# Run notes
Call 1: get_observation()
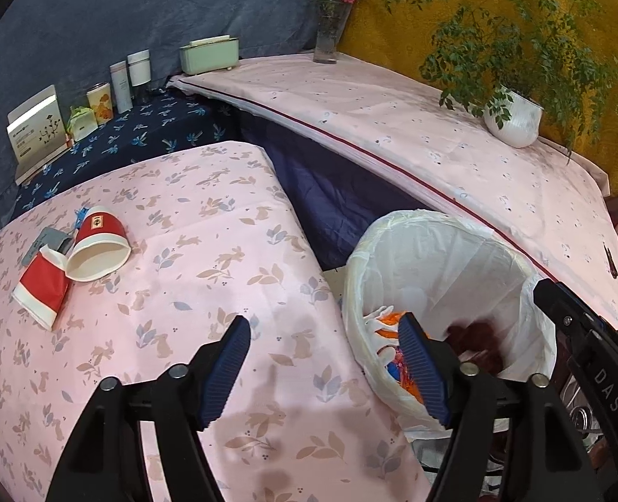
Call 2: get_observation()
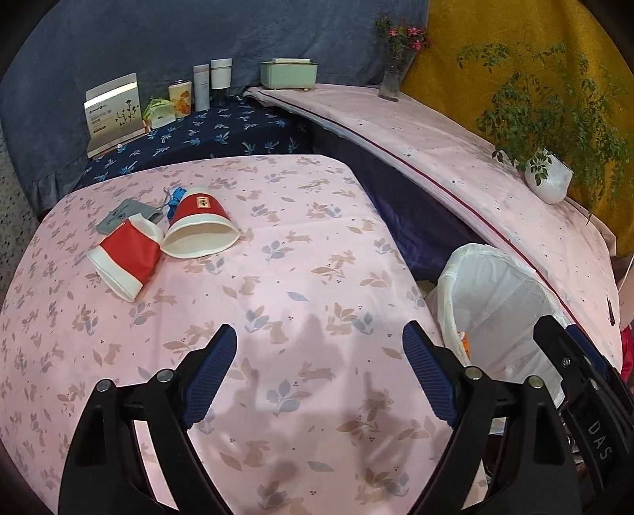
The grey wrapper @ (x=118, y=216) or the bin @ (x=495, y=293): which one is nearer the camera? grey wrapper
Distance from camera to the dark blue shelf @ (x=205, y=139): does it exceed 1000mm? nope
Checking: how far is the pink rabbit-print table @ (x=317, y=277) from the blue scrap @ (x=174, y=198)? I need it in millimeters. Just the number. 220
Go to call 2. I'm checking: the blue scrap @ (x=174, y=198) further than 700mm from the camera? nope
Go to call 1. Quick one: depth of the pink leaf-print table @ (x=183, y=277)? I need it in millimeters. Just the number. 238
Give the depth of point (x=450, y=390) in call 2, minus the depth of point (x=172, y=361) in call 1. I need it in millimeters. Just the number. -120
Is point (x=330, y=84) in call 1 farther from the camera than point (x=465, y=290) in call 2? yep
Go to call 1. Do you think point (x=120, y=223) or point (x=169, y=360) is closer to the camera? point (x=169, y=360)
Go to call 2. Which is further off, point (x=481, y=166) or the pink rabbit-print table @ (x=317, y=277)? point (x=481, y=166)
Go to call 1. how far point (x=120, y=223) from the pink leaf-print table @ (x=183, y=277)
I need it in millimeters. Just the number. 131
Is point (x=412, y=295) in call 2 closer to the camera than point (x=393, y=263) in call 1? yep
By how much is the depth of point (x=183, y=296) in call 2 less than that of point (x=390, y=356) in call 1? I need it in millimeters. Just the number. 99
